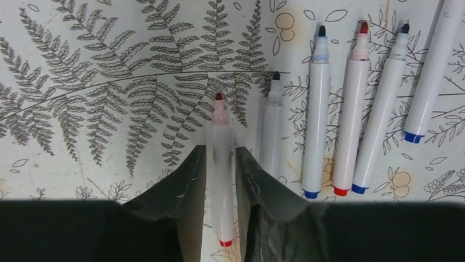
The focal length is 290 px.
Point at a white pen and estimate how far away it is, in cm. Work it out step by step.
Position in the image: (395, 64)
Endpoints: (357, 193), (407, 23)
Size in the image = sqrt((407 - 357)^2 + (193 - 23)^2) = 177 px
Real size: about 8.7 cm
Distance from the camera = focal length * real size / size in the image = 290 * 8.7 / 177 = 14.3 cm
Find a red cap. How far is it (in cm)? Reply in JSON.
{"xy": [342, 192], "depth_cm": 15.4}
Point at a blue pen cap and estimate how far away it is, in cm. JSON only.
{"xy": [413, 138], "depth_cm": 14.6}
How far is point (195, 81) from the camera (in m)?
0.145
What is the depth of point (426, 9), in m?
0.137
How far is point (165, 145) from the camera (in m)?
0.154
